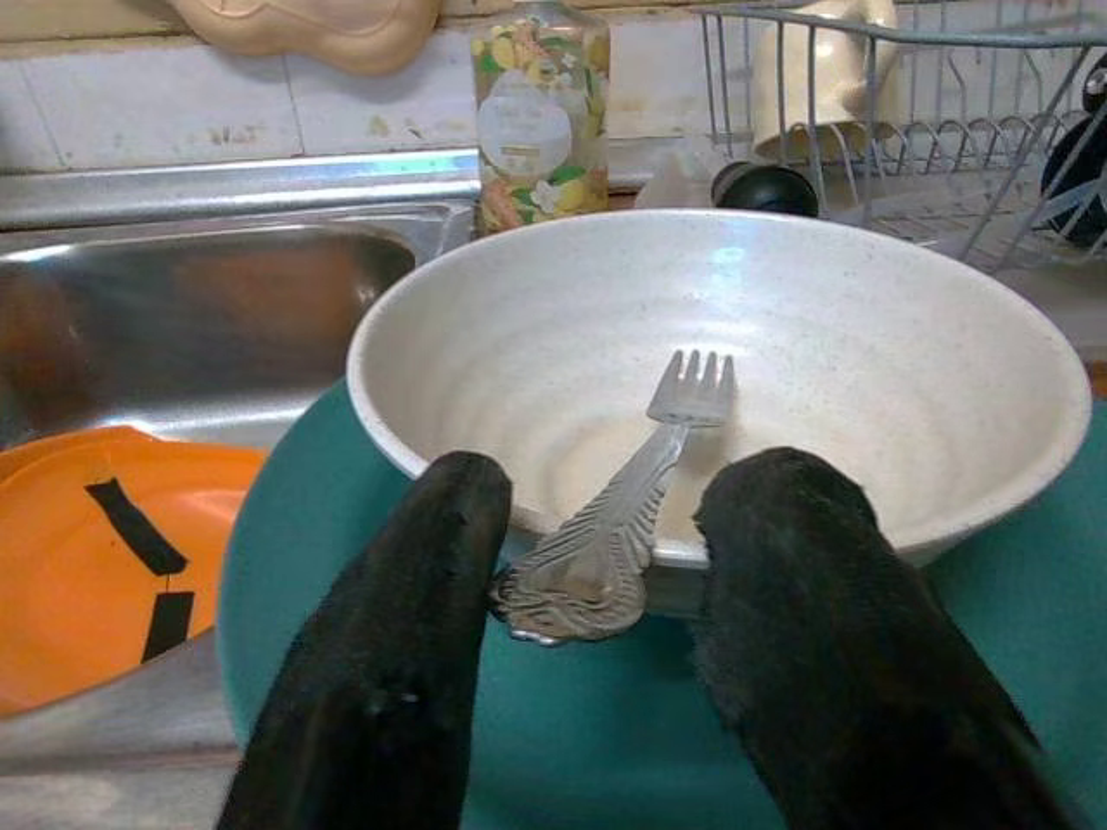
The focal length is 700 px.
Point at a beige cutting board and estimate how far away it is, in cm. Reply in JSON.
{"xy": [358, 35], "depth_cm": 48.4}
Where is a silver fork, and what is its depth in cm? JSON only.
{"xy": [575, 588], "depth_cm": 9.8}
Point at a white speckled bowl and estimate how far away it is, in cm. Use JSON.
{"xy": [889, 362], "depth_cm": 19.7}
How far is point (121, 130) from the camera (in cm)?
52.8
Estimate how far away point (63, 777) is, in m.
0.159
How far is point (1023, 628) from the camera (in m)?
0.159
